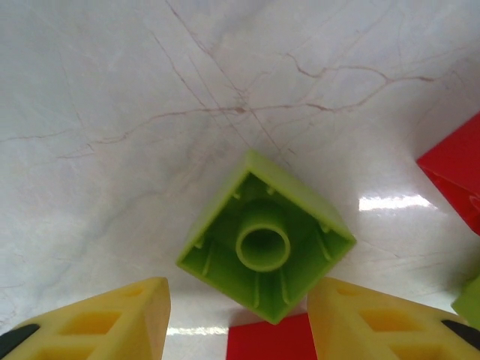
Input: How much should the hand move up or down, in its own frame, to line up with the small lime-green plastic brick at [264, 238]? Reply in plain English.
Output: A correction of 19 millimetres up.
Input: How far laterally do the gripper fingers have to travel to be aligned with the small lime-green plastic brick at [264, 238]? Reply in plain English.
Output: 8 millimetres to the right.
Input: Depth reading at the small lime-green plastic brick at [264, 238]? Reply in plain English.
Output: The depth is 87 millimetres.
